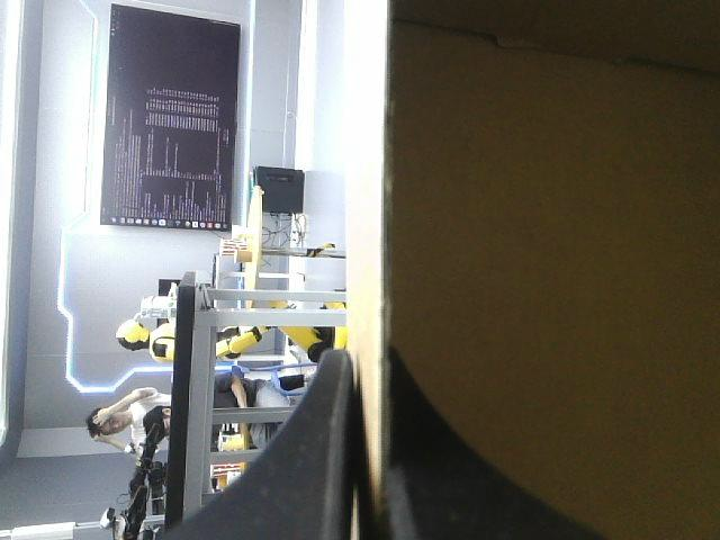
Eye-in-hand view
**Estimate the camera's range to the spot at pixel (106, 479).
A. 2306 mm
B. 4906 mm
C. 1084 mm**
B. 4906 mm

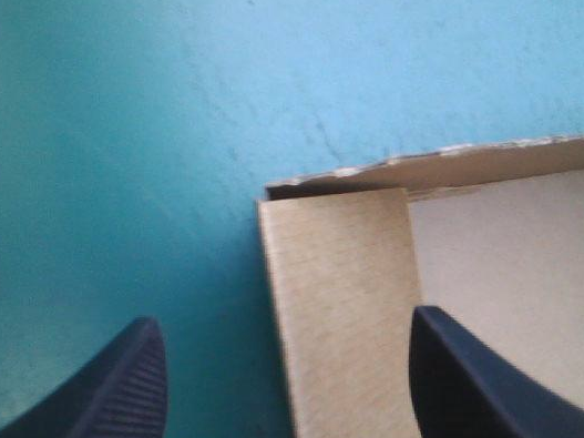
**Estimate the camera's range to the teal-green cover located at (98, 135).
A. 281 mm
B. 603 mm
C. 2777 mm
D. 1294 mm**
A. 281 mm

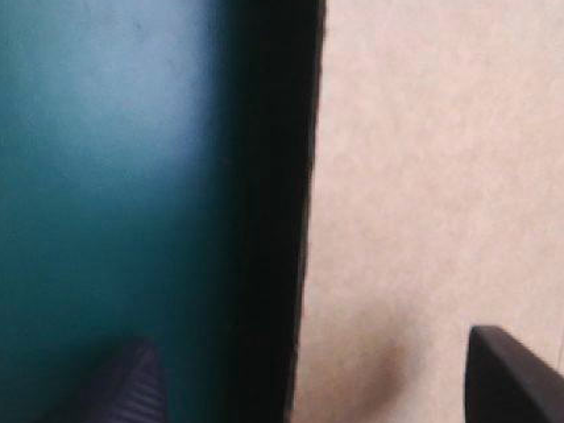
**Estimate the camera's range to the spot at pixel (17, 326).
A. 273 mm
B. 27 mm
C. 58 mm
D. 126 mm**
D. 126 mm

